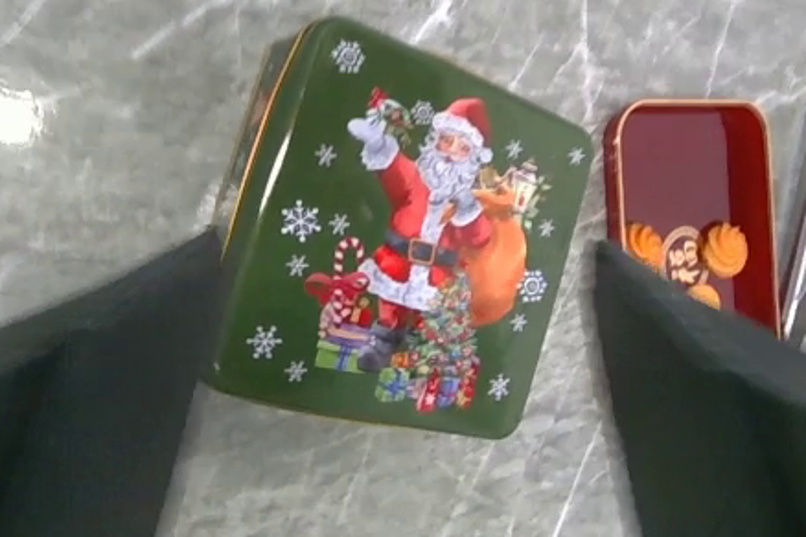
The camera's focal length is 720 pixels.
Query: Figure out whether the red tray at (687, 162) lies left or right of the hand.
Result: Right
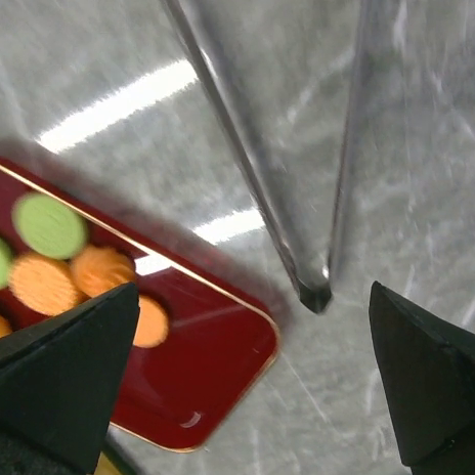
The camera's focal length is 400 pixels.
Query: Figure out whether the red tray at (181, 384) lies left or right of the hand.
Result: Left
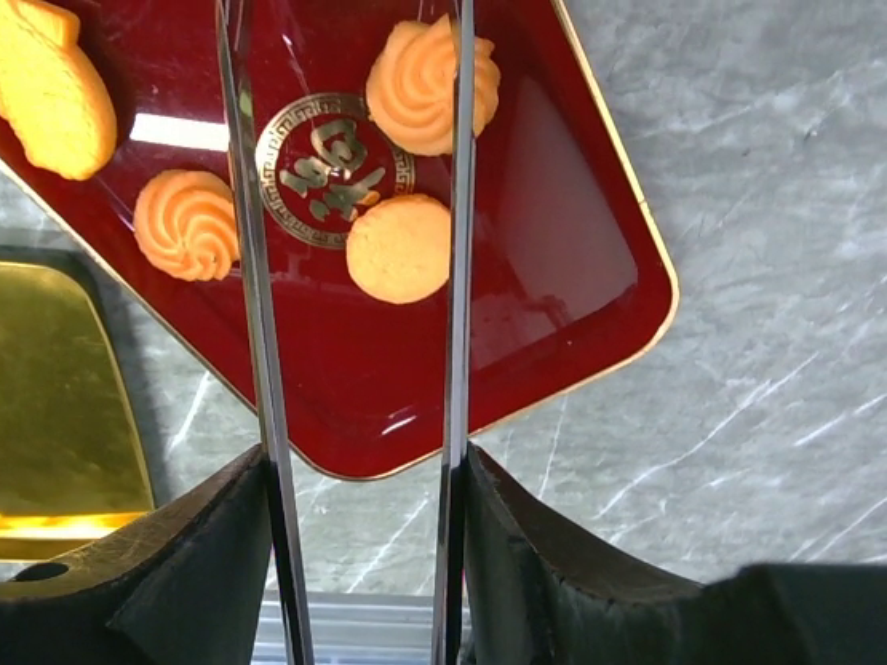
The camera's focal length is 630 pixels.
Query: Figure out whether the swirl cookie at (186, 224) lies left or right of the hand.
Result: Left
